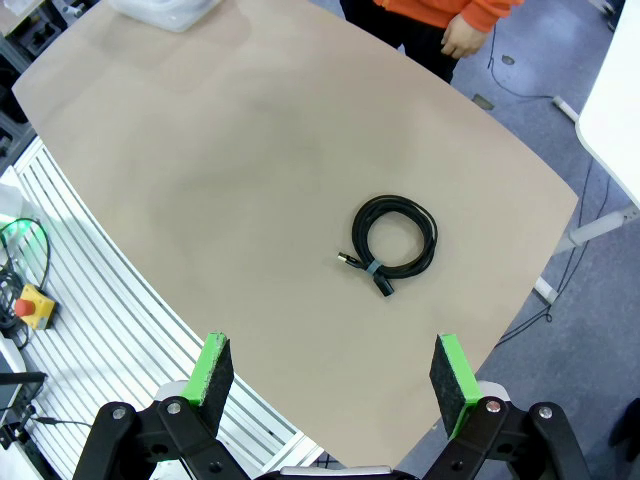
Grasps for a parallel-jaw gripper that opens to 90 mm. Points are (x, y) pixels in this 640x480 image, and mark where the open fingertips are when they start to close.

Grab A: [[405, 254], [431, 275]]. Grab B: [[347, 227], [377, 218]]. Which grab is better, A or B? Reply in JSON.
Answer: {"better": "A", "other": "finger_hits_object"}

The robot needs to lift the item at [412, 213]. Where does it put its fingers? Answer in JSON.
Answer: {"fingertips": [[349, 213], [375, 232]]}

